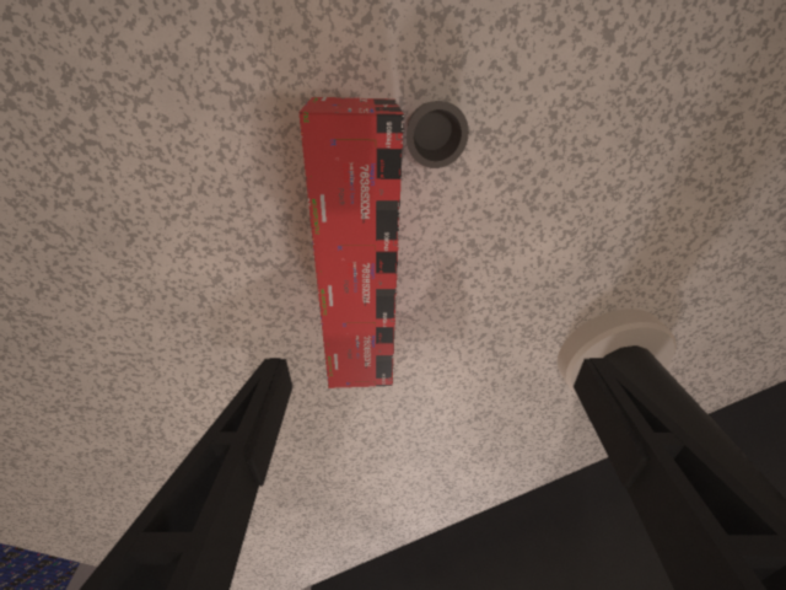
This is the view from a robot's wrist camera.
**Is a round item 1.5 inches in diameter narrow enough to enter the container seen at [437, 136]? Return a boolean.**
false

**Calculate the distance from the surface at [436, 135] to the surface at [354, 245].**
roughly 3.2 inches

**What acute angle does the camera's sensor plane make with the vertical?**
roughly 55°

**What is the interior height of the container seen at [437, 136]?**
roughly 0.6 inches

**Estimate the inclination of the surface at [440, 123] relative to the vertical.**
roughly 90°

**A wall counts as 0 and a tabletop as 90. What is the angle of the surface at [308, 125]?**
roughly 89°

